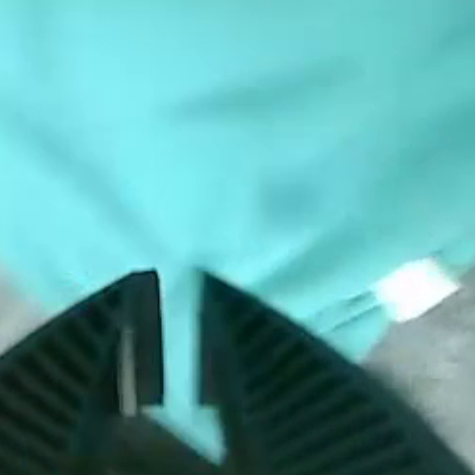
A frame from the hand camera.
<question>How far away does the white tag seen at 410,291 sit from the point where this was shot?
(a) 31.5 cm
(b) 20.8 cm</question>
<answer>b</answer>
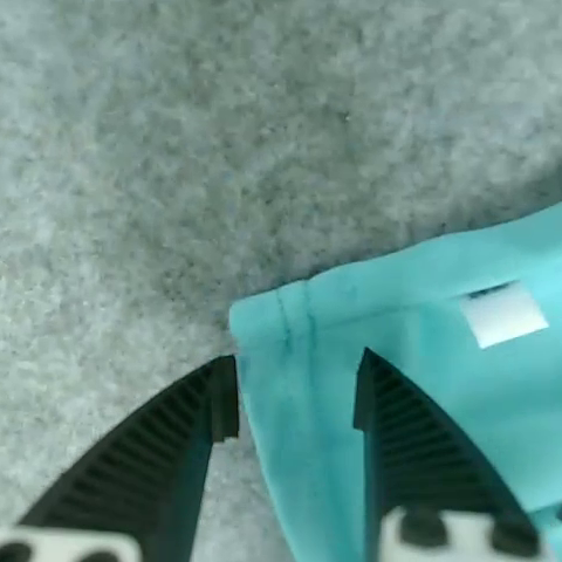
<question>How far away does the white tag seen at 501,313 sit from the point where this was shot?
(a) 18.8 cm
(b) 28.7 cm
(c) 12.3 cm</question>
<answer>c</answer>
